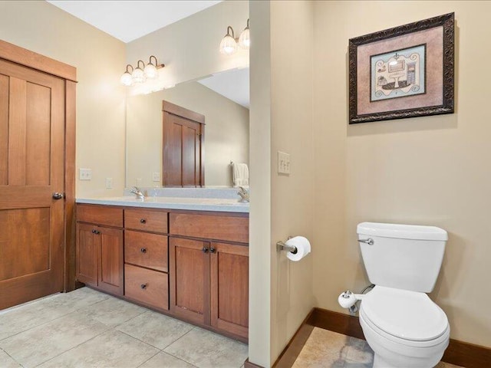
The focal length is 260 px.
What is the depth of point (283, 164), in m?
1.313
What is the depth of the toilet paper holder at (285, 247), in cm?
126.5
